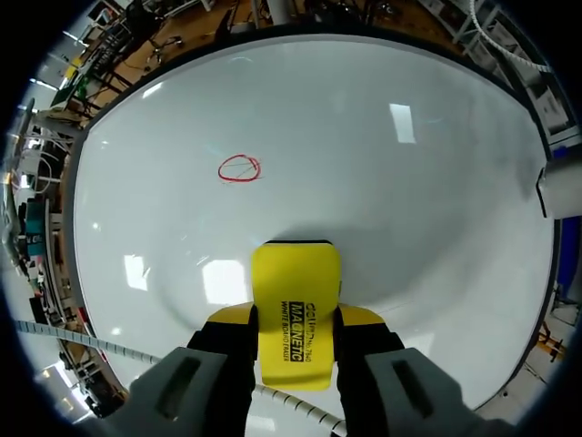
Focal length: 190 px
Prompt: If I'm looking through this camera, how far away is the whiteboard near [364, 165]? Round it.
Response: About 12cm.

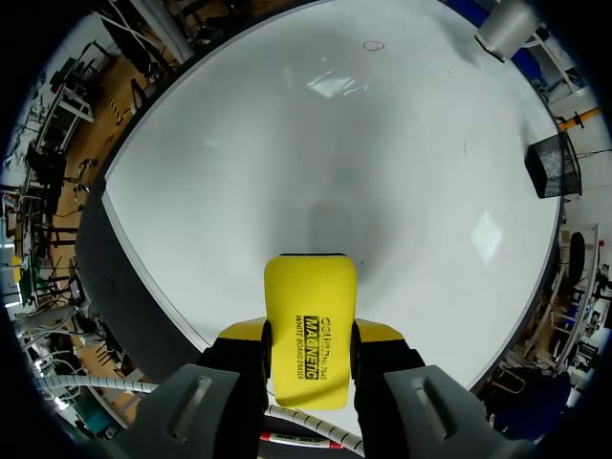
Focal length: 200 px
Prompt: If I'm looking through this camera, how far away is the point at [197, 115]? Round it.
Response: About 16cm.

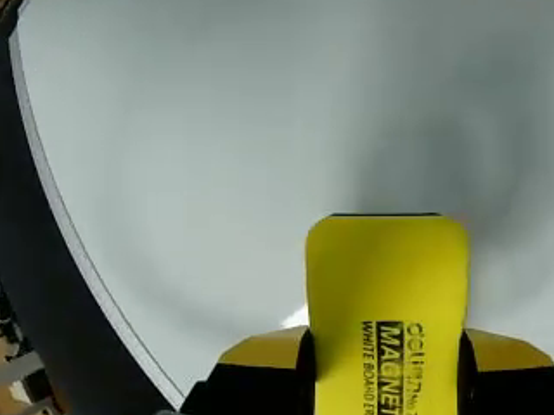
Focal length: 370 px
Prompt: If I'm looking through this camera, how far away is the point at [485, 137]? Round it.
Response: About 14cm.

